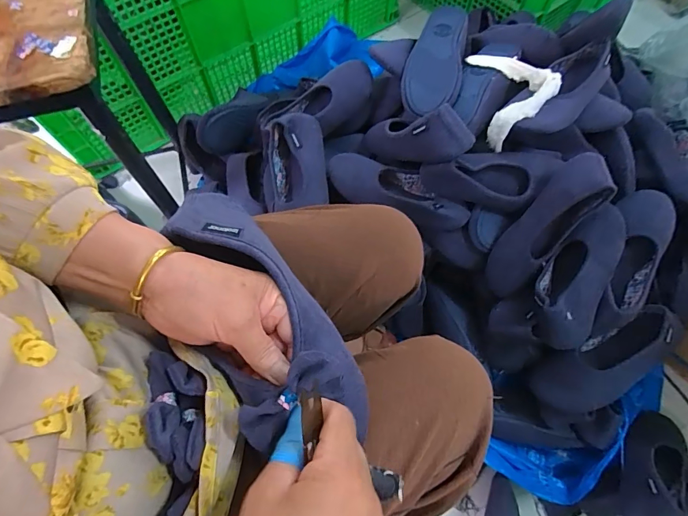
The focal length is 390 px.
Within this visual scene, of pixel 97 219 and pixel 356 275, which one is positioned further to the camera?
pixel 356 275

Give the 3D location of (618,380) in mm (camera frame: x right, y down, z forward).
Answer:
(416, 185, 588)

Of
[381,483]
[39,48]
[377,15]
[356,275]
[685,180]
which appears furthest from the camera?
[377,15]

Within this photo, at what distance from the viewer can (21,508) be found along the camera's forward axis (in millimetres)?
156

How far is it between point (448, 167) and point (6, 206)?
53.6 cm

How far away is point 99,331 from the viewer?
28.0cm

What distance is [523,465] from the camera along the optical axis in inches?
27.13

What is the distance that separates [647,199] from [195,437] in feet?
2.405

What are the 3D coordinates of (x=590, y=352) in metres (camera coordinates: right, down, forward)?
(0.421, 0.161, 0.662)

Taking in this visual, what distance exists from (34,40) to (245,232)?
0.363m

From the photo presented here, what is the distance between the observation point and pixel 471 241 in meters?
0.668

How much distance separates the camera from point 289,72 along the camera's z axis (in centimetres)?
105.7

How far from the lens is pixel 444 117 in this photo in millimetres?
582

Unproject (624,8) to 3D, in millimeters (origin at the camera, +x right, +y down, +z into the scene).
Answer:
(431, -384, 597)

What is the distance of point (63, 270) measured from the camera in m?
0.261

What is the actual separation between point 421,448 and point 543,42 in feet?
2.344

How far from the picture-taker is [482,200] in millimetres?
652

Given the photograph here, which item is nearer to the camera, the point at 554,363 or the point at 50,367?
the point at 50,367

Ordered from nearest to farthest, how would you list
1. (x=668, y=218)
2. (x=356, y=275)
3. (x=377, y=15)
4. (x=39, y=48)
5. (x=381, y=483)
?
(x=381, y=483), (x=356, y=275), (x=39, y=48), (x=668, y=218), (x=377, y=15)

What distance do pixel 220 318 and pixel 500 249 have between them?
1.648 ft

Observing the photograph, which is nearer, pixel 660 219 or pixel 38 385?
pixel 38 385

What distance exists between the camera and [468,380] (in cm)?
32.4

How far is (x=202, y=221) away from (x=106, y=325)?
0.103 meters
